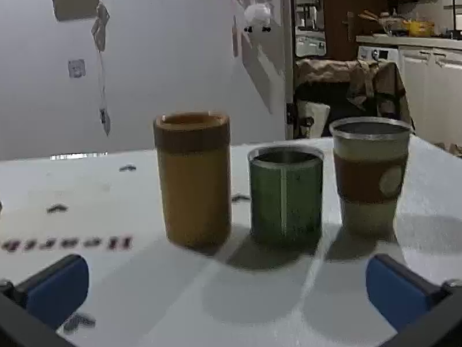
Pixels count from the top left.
Operator: If the green cup located at (286, 194) were in the middle of the frame, which direction, right or left, would the camera turn to put the tan cup located at (193, 181) there instead?
Robot: Left.
Operator: If this photo were rotated 90 degrees counterclockwise, would the sleeved cup located at (371, 176) end up nearer the top or bottom?
Robot: Top.
Operator: Which way, right or left, is the correct direction to pan the camera to centre the sleeved cup located at (371, 176)?
Robot: Right.
Operator: From the viewpoint of someone standing in front of the camera but facing away from the lens, on which side, left or right, does the green cup located at (286, 194) sit relative to the tan cup located at (193, 181)?
Robot: Right.
